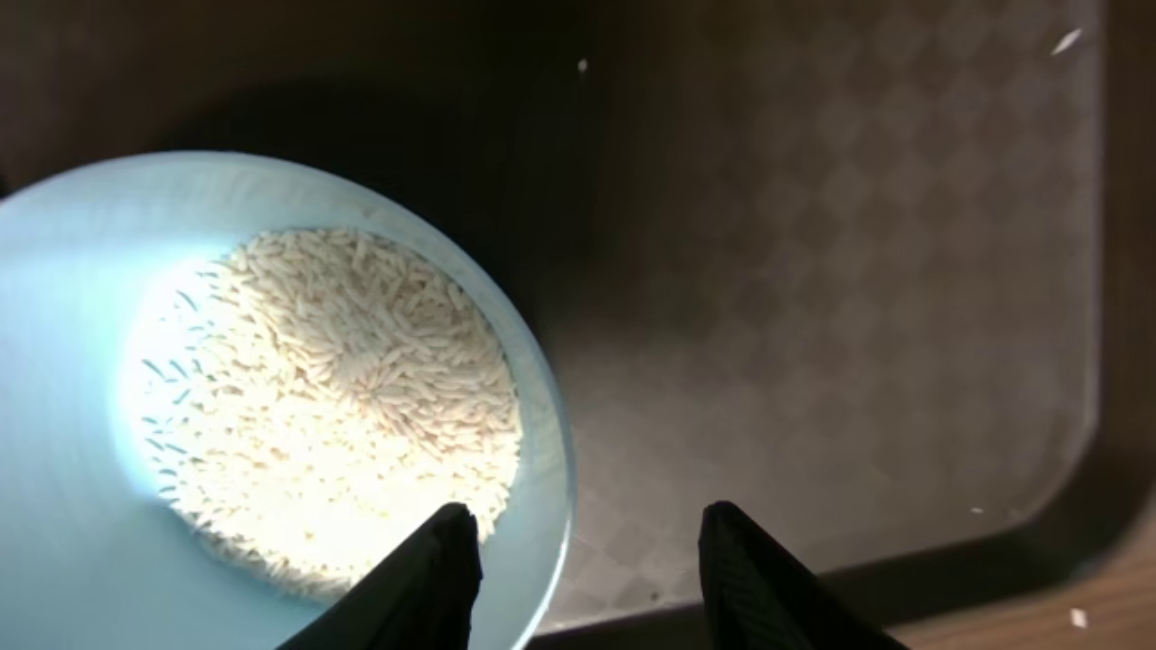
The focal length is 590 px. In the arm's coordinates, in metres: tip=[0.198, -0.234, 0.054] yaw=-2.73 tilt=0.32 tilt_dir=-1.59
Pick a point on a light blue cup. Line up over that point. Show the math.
Light blue cup: at (114, 584)
Where the gripper would land: (565, 486)
Error right in the picture ≈ -0.094 m
Error up in the picture ≈ -0.026 m
Picture right, in the arm's axes = (cos(yaw), sin(yaw)) = (cos(-2.73), sin(-2.73)) = (-0.916, -0.400)
Picture up, in the arm's axes = (-sin(yaw), cos(yaw)) = (0.400, -0.916)
Move = error right × picture right + error up × picture up = -0.094 × (-0.916, -0.400) + (-0.026) × (0.400, -0.916) = (0.076, 0.061) m
Target = tip + move = (0.198, -0.234) + (0.076, 0.061) = (0.274, -0.173) m
Length of the move = √(0.076² + 0.061²) = 0.097 m
Lined up before moving (within 0.02 m)? 0.097 ≥ 0.02, so no
